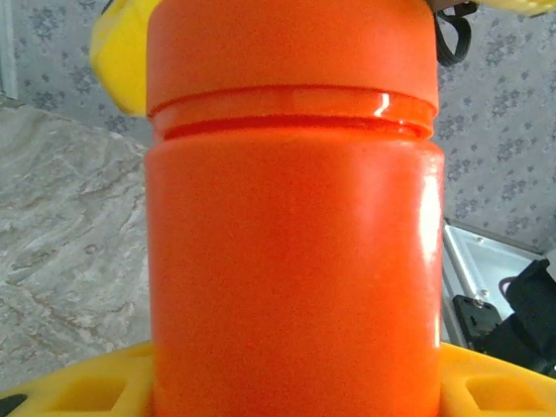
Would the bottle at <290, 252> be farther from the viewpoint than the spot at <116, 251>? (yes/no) no
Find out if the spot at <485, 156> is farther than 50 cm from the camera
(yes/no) yes
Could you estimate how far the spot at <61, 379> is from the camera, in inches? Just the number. 2.6
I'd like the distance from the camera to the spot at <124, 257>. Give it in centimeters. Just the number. 41.8
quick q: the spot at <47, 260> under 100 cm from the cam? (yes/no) yes
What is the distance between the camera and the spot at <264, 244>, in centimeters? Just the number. 4.9
